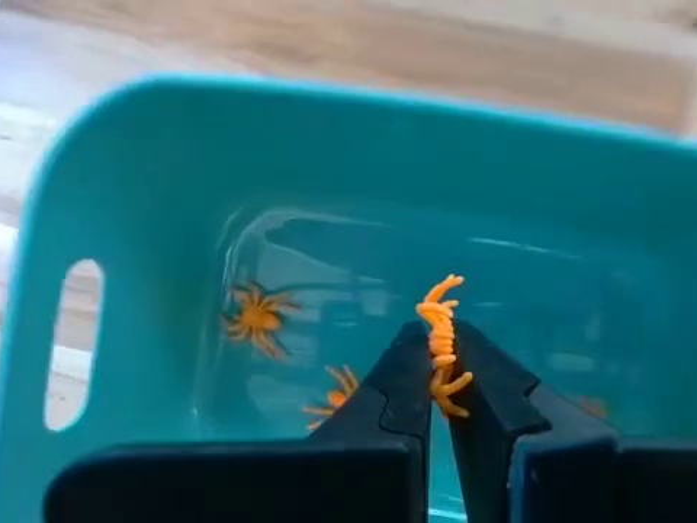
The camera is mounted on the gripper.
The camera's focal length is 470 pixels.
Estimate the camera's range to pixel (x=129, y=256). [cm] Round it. It's about 15 cm away.
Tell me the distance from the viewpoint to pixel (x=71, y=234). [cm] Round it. Its depth is about 13 cm.
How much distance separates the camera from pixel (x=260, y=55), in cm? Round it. 20 cm, roughly.
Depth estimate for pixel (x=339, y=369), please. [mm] Somewhere near 188 mm.
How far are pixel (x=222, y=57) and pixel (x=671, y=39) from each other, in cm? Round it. Close to 18 cm.
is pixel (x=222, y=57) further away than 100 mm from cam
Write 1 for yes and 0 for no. 1
